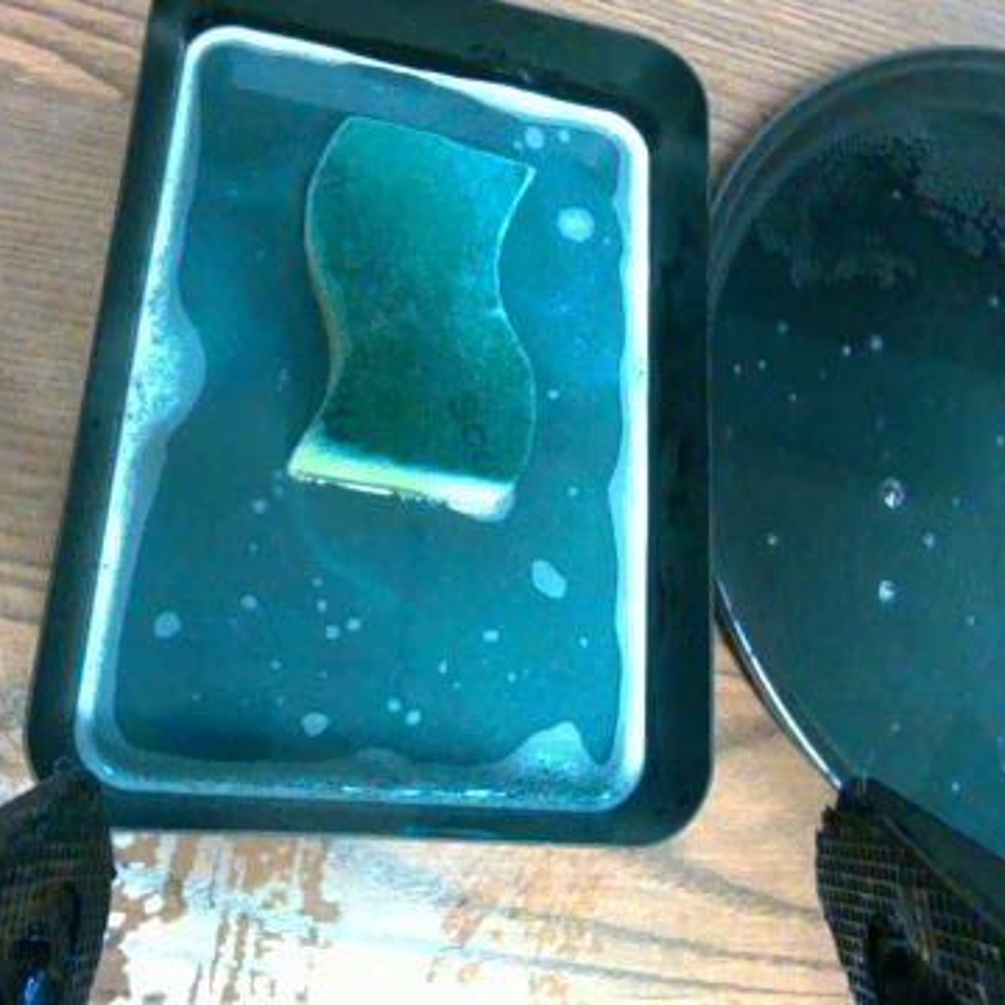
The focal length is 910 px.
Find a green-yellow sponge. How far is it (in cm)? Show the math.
Position in the image: (411, 311)
Endpoints: (321, 312), (513, 325)
Span in pixels = sqrt((513 - 321)^2 + (325 - 312)^2) = 192 px
Real span ≈ 6.1 cm
Depth = focal length * real span / span in pixels = 910 * 6.1 / 192 = 28.9 cm
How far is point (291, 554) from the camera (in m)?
0.277
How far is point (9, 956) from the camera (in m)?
0.079
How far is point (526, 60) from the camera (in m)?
0.328
